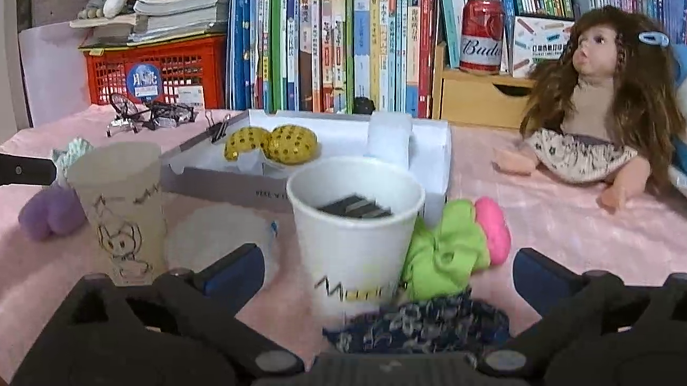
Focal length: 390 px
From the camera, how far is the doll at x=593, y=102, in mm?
422

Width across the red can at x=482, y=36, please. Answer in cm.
6.1

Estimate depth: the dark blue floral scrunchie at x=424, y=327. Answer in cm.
19.0

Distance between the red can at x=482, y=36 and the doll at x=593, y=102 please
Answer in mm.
203

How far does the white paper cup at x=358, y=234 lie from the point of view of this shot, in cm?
18.0

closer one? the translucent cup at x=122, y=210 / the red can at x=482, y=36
translucent cup

